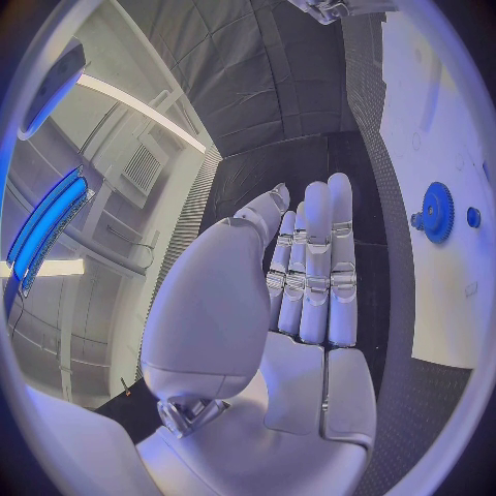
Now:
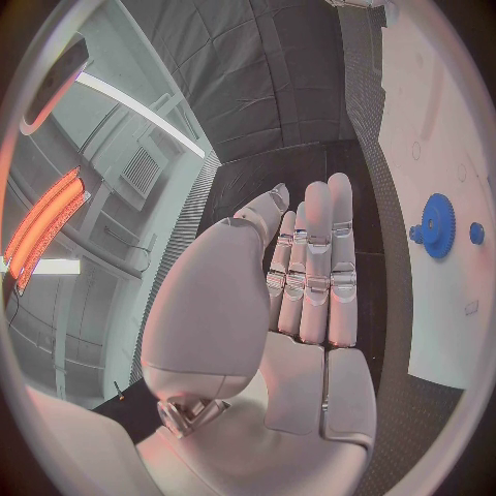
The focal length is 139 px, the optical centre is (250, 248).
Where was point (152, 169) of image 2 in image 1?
[153, 166]
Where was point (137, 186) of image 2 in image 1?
[139, 184]
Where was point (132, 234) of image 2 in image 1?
[135, 231]
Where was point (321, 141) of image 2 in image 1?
[323, 132]
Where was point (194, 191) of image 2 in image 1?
[196, 186]
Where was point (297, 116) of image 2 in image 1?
[297, 108]
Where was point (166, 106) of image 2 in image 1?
[166, 103]
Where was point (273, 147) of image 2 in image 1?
[274, 140]
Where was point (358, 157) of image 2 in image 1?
[359, 149]
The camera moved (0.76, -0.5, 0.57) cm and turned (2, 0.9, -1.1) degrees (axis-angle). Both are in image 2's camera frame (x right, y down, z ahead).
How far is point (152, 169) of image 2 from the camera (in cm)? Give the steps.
Match in image 1: (153, 166)
Lens distortion: too large to triangulate
Depth ≈ 160.9 cm
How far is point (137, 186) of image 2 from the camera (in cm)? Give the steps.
Match in image 1: (139, 184)
Lens distortion: too large to triangulate
Depth ≈ 145.4 cm
